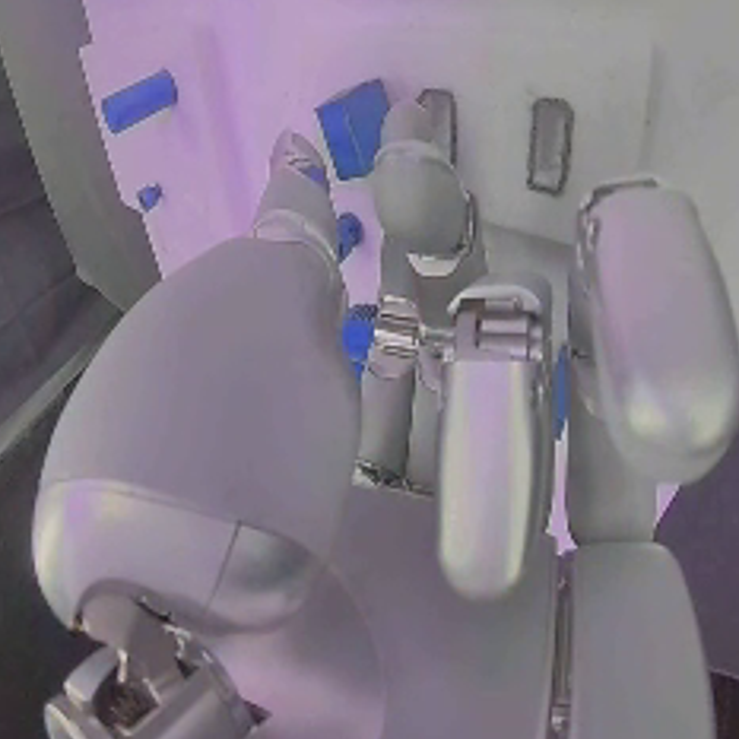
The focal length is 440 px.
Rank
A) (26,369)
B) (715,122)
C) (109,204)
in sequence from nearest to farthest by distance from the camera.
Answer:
(715,122)
(109,204)
(26,369)

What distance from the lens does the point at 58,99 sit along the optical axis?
322 millimetres

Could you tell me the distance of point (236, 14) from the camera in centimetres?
15.1

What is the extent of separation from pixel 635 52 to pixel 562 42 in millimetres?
20

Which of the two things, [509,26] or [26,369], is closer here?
[509,26]

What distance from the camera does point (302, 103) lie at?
156 mm

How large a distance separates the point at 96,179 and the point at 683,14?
0.447m

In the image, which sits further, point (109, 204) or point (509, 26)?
point (109, 204)

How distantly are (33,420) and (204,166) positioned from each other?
1.342 meters

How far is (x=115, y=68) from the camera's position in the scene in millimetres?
203

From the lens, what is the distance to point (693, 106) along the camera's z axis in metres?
0.088

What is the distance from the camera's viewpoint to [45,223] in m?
1.030

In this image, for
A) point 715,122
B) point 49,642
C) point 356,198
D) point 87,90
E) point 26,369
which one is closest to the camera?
point 715,122

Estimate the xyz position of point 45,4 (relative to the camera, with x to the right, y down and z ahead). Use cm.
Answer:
(-29.5, -24.8, 25.3)

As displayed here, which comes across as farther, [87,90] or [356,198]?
[87,90]

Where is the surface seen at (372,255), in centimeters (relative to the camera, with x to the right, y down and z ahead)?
(0.2, -4.0, 18.5)

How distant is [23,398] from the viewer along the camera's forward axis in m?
1.130

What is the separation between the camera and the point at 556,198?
11.9cm

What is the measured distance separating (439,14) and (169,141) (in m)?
0.165

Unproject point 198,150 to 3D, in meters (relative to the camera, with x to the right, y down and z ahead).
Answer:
(-0.089, -0.088, 0.196)

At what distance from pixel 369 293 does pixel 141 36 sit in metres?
0.167

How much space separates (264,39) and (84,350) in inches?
58.83

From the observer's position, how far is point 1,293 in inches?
38.40
